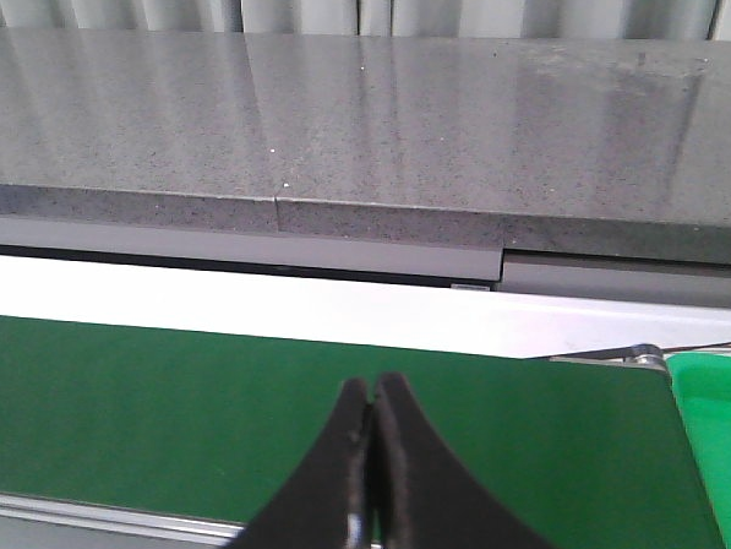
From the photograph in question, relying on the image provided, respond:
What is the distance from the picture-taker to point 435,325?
0.57 meters

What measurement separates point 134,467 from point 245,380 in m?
0.09

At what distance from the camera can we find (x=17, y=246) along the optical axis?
0.68 m

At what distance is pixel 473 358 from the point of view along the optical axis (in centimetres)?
43.3

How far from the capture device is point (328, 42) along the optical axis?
1064 millimetres

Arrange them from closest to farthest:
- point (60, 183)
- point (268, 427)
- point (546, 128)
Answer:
point (268, 427)
point (60, 183)
point (546, 128)

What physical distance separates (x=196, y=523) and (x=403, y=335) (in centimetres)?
26.6

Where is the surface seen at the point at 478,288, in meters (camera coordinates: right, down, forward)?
(0.117, 0.015, 0.625)

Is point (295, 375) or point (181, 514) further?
point (295, 375)

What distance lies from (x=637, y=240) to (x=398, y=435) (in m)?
0.52

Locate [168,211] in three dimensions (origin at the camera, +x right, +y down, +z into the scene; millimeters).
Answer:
(-200, -64, 612)

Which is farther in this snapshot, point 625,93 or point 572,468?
point 625,93

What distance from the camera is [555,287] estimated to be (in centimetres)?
60.7

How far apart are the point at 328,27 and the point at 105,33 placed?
1.363 feet

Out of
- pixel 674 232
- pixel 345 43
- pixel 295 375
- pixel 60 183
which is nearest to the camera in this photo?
pixel 295 375

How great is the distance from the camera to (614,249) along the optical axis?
55.5cm

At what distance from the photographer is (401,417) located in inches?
3.74

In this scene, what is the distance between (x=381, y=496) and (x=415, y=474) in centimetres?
1.6

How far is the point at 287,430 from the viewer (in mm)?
386

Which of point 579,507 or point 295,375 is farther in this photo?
point 295,375

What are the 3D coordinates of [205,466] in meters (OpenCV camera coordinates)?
(-0.096, 0.114, 0.366)

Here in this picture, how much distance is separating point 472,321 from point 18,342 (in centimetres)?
37.9

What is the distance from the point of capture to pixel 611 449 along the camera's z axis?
0.37 metres
